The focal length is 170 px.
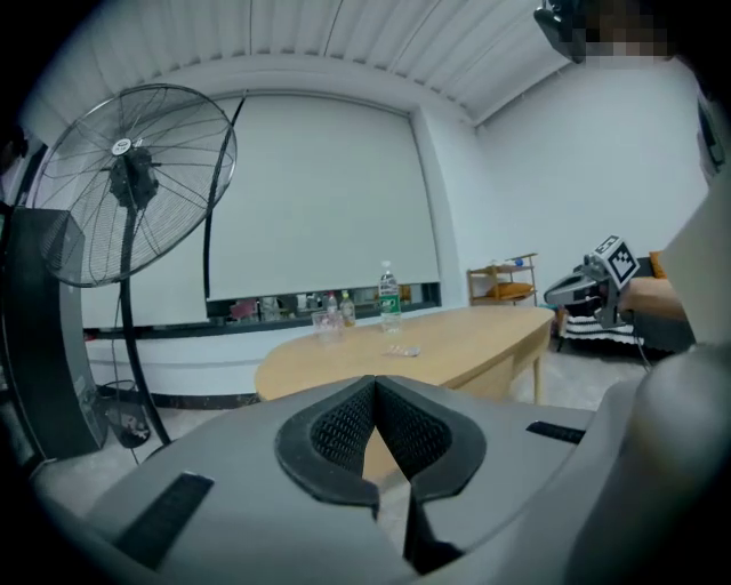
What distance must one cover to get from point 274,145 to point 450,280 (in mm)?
1776

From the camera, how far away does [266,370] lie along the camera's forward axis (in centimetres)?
30.6

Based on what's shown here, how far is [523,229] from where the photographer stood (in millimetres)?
1483

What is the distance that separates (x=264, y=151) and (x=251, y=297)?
108.4cm

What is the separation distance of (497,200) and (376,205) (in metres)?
1.512

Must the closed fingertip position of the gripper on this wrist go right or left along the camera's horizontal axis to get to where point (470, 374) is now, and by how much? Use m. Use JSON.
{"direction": "right", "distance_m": 0.149}

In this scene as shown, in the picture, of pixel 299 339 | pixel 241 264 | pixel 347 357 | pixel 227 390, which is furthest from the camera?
pixel 241 264

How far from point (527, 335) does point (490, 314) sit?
0.308m

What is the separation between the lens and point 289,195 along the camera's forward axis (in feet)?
3.379

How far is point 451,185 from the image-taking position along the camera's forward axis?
1.310 m

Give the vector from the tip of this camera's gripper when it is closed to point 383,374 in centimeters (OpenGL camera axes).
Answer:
(1.4, -8.4, -16.3)

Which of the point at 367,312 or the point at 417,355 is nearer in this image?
the point at 417,355

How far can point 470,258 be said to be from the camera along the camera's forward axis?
1.330 m

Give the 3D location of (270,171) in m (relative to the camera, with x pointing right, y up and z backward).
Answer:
(-0.706, 0.853, -0.975)

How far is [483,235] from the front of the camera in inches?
56.25

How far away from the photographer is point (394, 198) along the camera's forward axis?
1.325 metres

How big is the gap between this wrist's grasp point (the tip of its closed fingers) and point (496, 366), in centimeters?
28.6

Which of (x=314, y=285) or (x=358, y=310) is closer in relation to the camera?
(x=314, y=285)

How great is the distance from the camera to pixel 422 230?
1.411 metres

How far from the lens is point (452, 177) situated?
132.8cm

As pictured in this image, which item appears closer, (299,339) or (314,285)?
(299,339)

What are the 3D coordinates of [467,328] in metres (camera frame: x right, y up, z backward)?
(0.296, -0.110, -0.480)

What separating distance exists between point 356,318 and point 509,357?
3.545 feet

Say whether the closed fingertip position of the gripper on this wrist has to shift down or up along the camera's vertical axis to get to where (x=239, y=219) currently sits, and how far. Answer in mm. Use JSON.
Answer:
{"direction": "up", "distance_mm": 523}

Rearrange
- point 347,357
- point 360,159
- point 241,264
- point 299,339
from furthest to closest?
point 360,159 > point 241,264 > point 299,339 > point 347,357

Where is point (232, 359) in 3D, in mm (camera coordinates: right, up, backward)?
(-726, -353, -738)

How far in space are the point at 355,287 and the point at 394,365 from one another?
0.909 m
